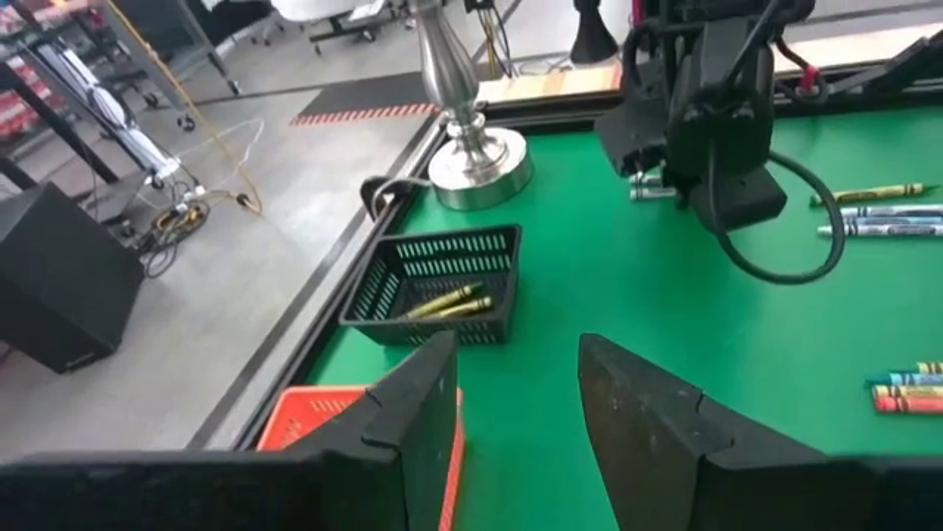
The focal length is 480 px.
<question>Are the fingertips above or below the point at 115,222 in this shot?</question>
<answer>Below.</answer>
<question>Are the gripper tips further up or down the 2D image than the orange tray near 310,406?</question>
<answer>Up.</answer>
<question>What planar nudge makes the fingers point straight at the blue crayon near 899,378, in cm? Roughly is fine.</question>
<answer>26cm right, then 11cm down.</answer>
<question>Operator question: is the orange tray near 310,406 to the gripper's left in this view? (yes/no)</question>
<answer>Yes.</answer>
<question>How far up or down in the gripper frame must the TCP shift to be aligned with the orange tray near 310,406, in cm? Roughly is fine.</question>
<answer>18cm down.</answer>
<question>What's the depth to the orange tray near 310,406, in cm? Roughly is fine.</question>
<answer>38cm.</answer>
